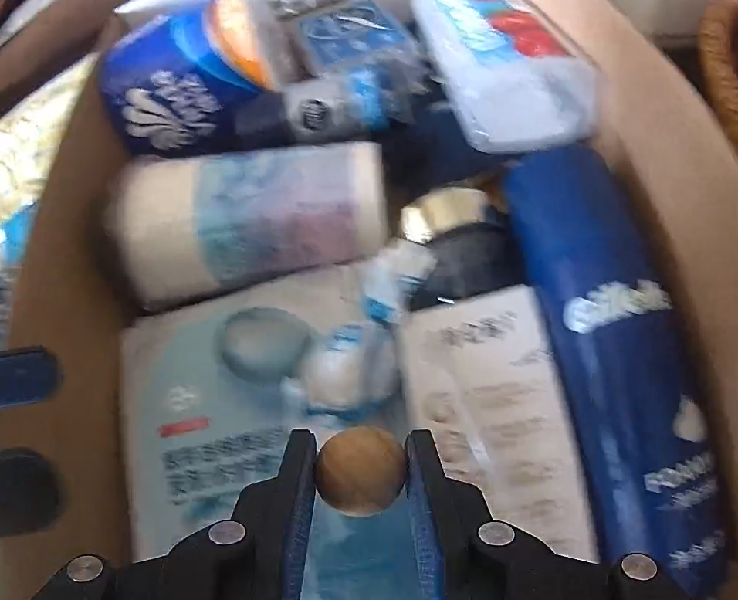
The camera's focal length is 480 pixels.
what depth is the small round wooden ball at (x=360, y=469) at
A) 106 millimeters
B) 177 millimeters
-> A) 106 millimeters
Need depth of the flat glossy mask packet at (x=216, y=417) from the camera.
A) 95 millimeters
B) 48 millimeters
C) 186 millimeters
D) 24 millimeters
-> C) 186 millimeters
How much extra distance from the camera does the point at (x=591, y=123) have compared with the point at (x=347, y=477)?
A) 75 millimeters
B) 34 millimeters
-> A) 75 millimeters
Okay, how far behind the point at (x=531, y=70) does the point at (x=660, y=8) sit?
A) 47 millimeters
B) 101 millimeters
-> A) 47 millimeters
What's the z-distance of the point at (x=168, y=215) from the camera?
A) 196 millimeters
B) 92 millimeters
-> A) 196 millimeters
